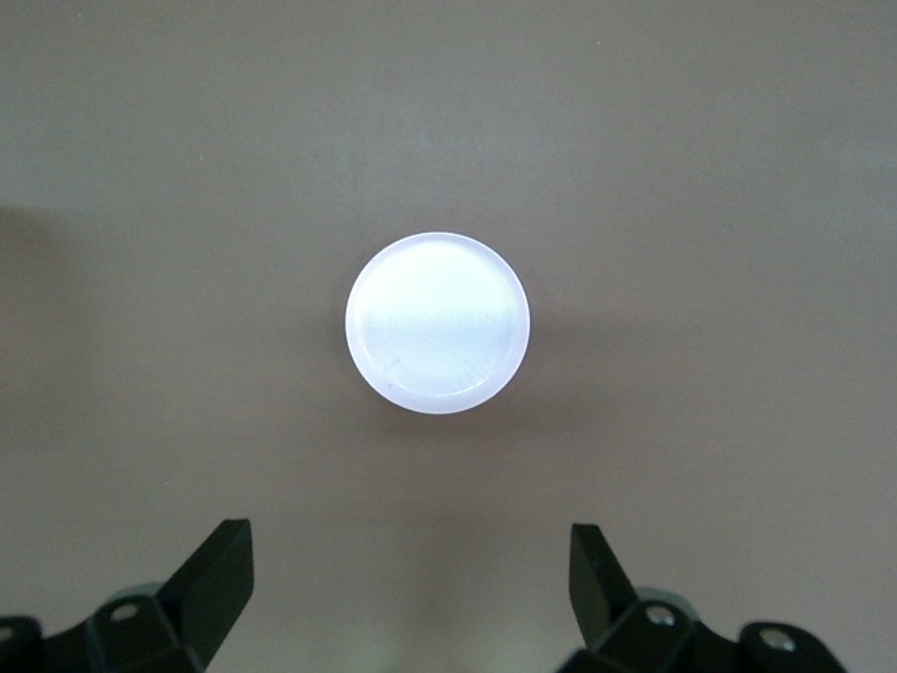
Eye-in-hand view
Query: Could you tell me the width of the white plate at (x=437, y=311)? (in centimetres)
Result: Somewhere near 18 cm.
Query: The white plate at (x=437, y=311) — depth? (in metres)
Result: Somewhere near 0.55 m.
